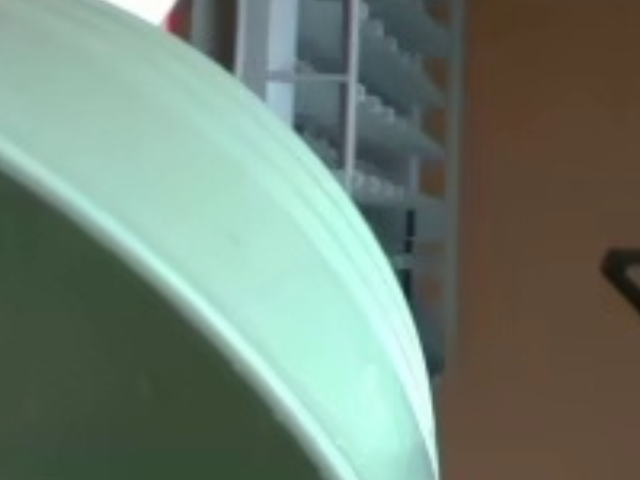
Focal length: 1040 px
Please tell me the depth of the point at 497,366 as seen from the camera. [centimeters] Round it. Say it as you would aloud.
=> One hundred six centimetres.
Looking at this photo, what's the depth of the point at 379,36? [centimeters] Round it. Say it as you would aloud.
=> Seventy-two centimetres.
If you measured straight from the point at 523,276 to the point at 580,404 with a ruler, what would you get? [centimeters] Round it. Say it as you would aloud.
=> Fourteen centimetres.
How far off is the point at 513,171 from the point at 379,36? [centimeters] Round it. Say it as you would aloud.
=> Thirty-seven centimetres.
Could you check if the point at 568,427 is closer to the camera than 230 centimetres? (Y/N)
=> Y.
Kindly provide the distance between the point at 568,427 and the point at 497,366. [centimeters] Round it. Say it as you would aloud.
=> Nine centimetres.
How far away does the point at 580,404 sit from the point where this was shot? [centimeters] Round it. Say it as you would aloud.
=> One hundred four centimetres.
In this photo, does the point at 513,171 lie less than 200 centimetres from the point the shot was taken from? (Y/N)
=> Y.
